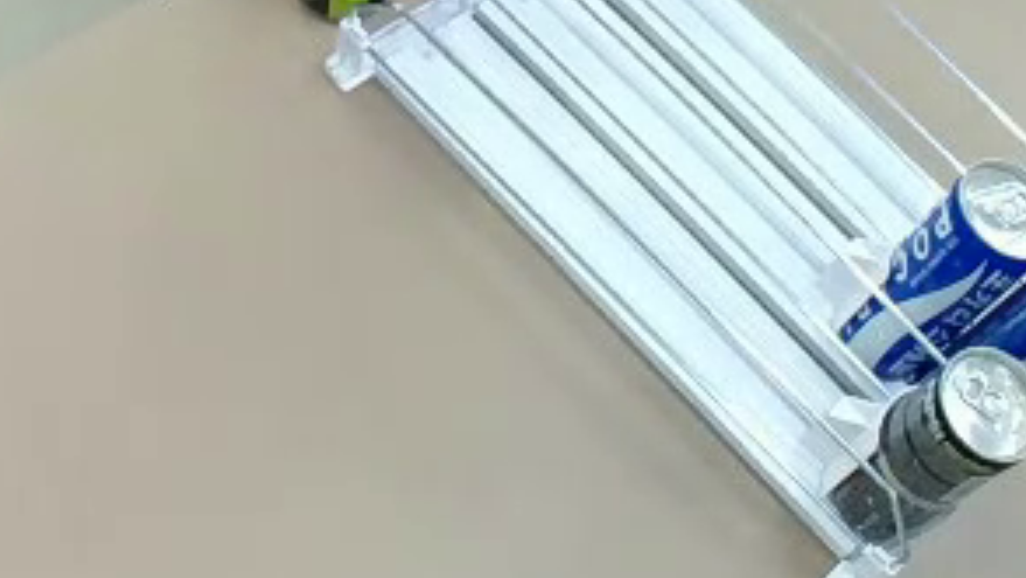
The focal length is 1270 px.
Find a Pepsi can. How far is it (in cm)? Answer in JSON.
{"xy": [989, 232], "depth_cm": 52.7}
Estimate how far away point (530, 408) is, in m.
0.595
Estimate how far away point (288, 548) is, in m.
0.540
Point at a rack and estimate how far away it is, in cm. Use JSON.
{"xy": [698, 155], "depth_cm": 67.2}
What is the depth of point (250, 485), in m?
0.547
